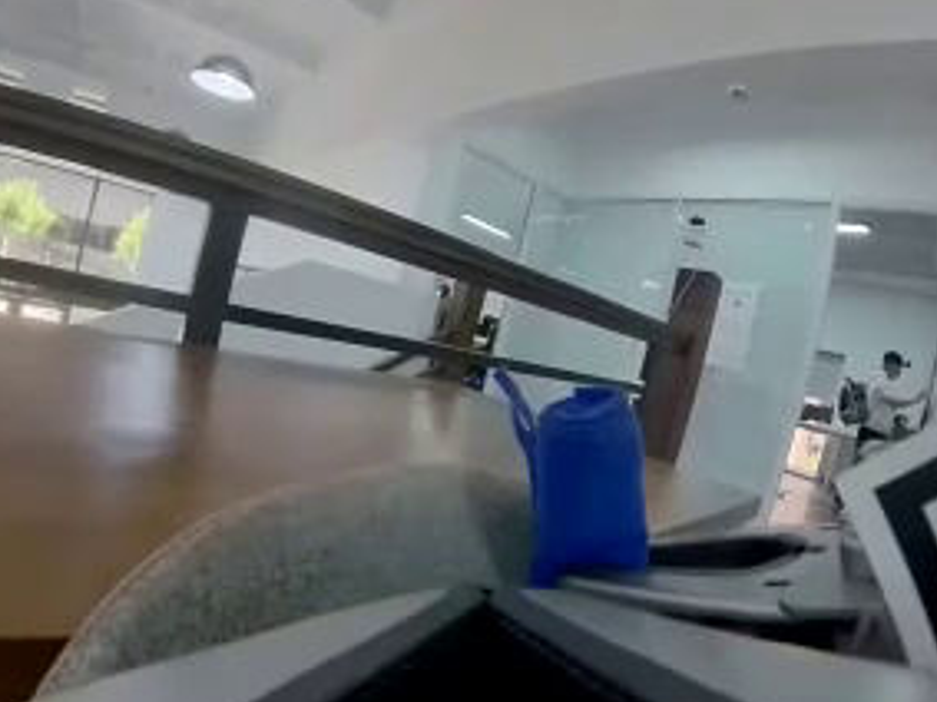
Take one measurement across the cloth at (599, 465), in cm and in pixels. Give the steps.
True size ≈ 4.5 cm
Opposite edges: (529, 478), (640, 458)
Size in the image = √((640 − 529)² + (478 − 458)²) = 113 px
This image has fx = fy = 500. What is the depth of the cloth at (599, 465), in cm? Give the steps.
Distance = focal length × true size / size in the image = 500 × 4.5 / 113 = 19.9 cm
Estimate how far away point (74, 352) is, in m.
0.448
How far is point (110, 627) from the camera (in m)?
0.095
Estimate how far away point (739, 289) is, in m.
3.478
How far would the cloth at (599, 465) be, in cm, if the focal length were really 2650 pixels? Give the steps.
Distance = focal length × true size / size in the image = 2650 × 4.5 / 113 = 105.5 cm
